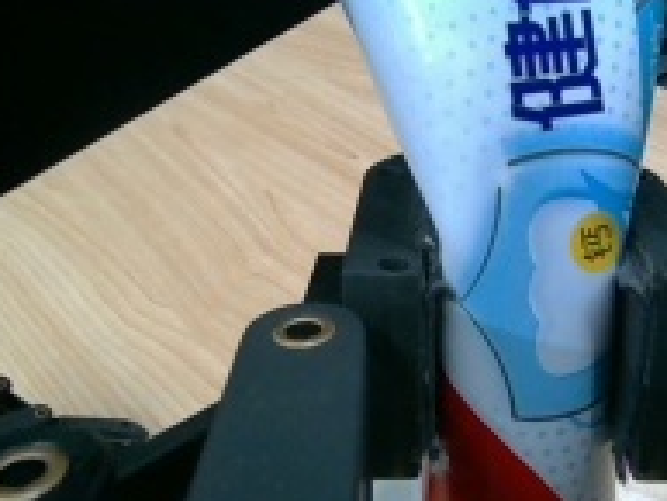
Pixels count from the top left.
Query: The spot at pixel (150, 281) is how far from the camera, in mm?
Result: 457 mm
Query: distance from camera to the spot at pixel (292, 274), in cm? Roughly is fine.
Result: 43 cm
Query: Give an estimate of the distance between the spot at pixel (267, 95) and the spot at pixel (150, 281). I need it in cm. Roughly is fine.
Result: 18 cm
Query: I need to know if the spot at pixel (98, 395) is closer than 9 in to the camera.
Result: no
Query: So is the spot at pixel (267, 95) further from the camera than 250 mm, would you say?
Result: yes
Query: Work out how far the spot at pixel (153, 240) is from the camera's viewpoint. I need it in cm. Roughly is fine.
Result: 48 cm
